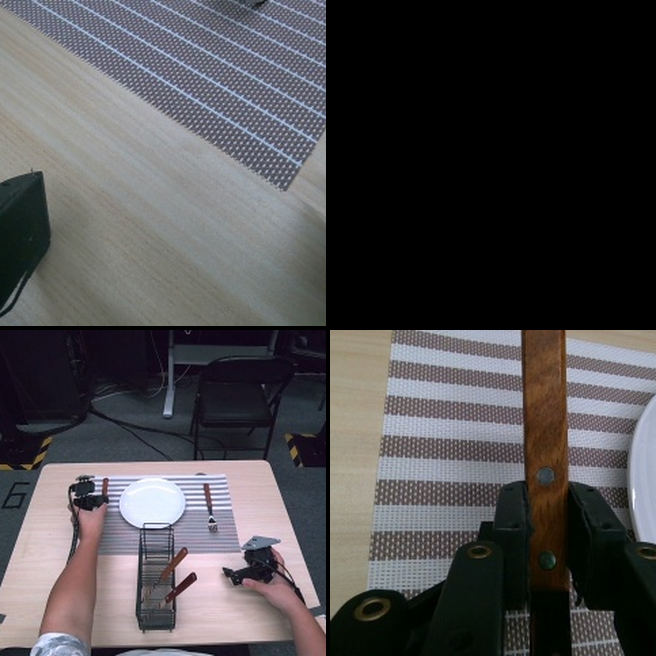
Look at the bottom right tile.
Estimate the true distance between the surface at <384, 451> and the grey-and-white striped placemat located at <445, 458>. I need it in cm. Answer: Best guess: 2.6cm.
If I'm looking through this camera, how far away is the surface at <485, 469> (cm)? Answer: 13.9cm, roughly.
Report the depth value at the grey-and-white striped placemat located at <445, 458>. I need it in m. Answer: I'd say 0.138m.
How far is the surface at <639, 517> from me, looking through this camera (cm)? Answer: I'd say 12.0cm.
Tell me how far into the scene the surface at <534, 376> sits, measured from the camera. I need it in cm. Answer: It's about 8.8cm away.
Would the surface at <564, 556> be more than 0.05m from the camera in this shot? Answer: Yes.
